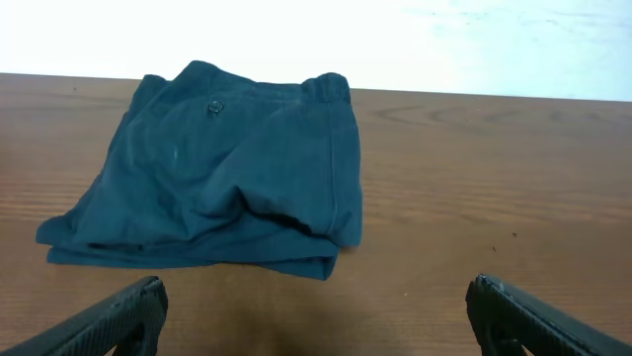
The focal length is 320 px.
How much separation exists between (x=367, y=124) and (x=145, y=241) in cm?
35.5

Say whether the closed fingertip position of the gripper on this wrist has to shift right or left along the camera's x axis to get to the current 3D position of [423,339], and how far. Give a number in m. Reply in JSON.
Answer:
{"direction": "right", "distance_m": 0.080}

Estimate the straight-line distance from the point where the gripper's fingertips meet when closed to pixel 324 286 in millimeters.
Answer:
186

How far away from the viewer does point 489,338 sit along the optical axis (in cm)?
8.5

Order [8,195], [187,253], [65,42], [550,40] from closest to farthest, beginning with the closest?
[187,253] < [8,195] < [65,42] < [550,40]

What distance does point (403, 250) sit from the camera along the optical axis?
1.017 ft

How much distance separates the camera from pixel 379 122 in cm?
51.2

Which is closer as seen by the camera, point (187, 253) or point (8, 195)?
point (187, 253)

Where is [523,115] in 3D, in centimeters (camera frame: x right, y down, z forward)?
(37.2, -11.5, 57.7)

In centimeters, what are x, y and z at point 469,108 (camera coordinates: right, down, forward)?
(27.4, -12.8, 58.0)

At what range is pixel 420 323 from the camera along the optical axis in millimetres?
253

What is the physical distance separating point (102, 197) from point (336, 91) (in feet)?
0.858

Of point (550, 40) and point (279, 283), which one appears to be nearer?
point (279, 283)

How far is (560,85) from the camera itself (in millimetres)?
640

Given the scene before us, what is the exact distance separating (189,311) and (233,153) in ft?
0.419

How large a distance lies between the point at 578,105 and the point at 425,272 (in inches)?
23.32

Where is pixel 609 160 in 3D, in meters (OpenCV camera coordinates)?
(0.436, -0.027, 0.476)

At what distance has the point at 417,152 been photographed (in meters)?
0.449

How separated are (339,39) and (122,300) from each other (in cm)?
55.4

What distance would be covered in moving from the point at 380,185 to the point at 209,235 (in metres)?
0.208

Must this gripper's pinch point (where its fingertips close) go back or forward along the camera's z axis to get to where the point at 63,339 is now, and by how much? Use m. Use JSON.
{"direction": "back", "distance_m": 0.037}

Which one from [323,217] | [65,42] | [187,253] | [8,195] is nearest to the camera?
[323,217]

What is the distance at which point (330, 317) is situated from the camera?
9.87 inches

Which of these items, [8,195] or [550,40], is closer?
[8,195]

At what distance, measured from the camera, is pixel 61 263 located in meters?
0.266

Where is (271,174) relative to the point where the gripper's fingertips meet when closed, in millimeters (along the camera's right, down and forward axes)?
(-37, -37, 157)

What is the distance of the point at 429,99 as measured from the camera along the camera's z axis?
59.7cm
